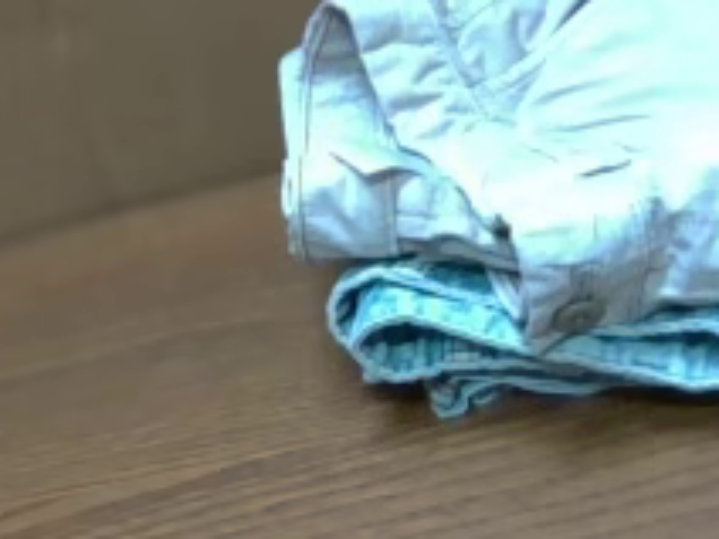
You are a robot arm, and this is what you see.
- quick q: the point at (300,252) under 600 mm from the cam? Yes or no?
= yes
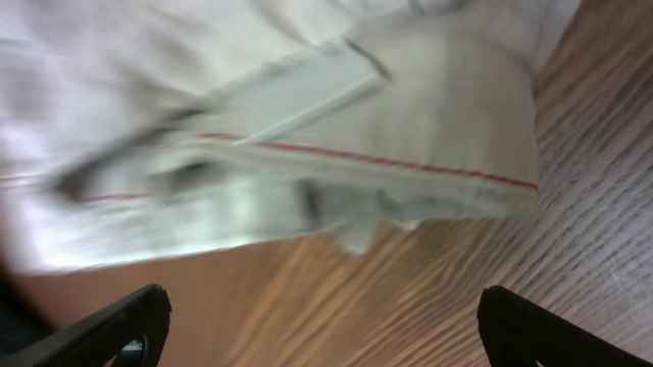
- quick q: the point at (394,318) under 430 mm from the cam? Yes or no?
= yes
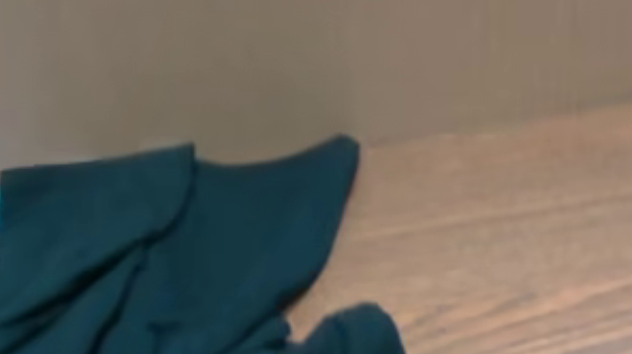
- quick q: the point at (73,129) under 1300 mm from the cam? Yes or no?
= yes
